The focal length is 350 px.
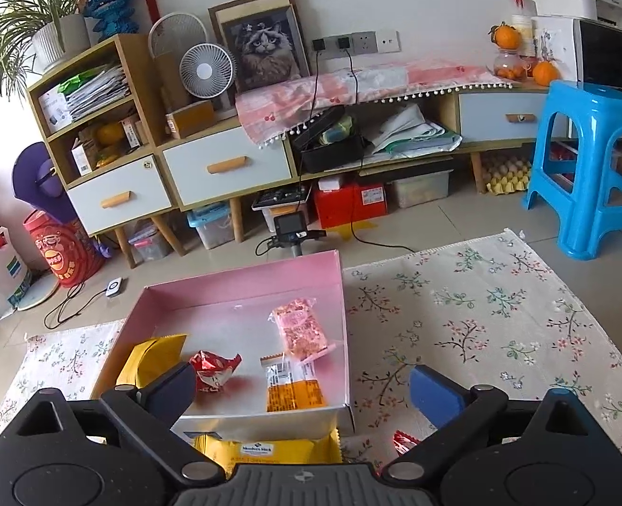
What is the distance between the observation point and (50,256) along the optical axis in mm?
1131

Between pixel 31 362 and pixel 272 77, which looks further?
pixel 272 77

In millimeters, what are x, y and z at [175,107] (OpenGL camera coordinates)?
(-425, 470, -994)

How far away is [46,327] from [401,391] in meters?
1.319

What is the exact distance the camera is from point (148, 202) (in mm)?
1030

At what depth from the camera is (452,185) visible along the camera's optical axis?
120.8 cm

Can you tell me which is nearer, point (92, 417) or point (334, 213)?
point (92, 417)

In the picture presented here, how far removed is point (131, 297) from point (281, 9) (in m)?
1.072

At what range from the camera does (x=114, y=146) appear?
3.438 ft

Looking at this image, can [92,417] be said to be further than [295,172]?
No

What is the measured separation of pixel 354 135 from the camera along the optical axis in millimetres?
976

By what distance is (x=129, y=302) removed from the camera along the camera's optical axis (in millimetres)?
1032

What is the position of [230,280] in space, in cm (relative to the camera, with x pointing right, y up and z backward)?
(-9.3, -3.1, -39.8)

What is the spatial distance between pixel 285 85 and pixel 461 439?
108.9 centimetres

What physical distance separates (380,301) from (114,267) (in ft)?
3.999

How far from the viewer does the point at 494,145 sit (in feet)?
3.271

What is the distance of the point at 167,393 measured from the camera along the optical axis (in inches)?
3.89
